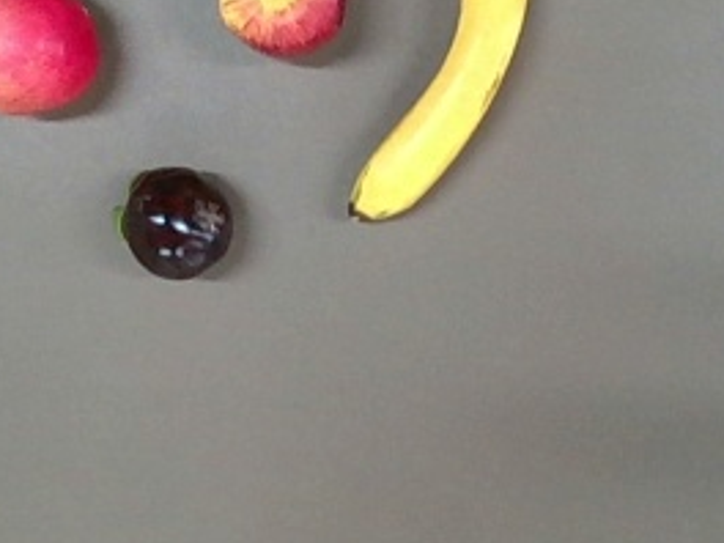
Input: Would the gripper, opening to 3 centimeters, be too small for the small dark fruit at 174,220?
Output: Yes.
Input: Tell me the move, in the camera's own directions (left/right, up/down, forward/back), that brings the plain red round fruit at 20,50 to where the small dark fruit at 174,220 is. In centimeters, please. No need to be exact.
Output: 8 centimeters right, then 9 centimeters down, then 2 centimeters forward.
